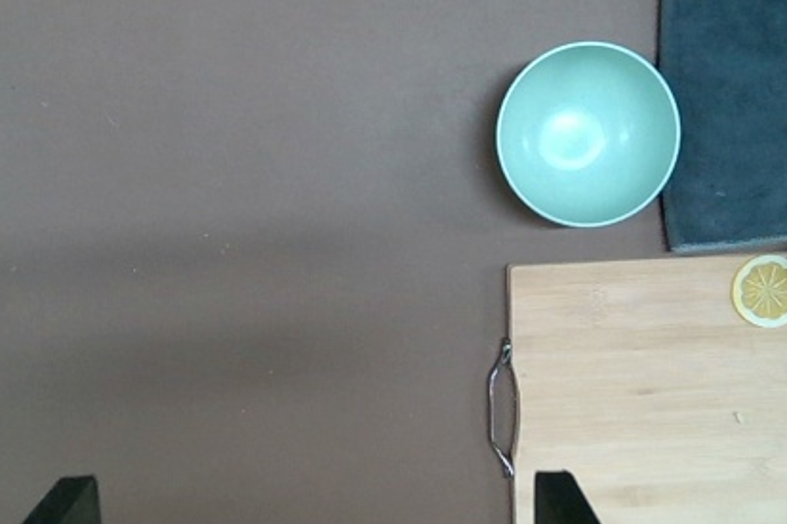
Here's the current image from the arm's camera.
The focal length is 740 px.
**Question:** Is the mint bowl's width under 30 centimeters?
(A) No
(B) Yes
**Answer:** B

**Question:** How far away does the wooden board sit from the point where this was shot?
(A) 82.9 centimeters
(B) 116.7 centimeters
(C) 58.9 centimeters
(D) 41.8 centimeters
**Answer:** C

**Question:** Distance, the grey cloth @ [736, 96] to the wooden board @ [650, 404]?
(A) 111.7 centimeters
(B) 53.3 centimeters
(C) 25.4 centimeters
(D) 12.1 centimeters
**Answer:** C

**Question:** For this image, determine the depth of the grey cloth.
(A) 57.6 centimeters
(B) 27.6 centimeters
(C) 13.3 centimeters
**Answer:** A

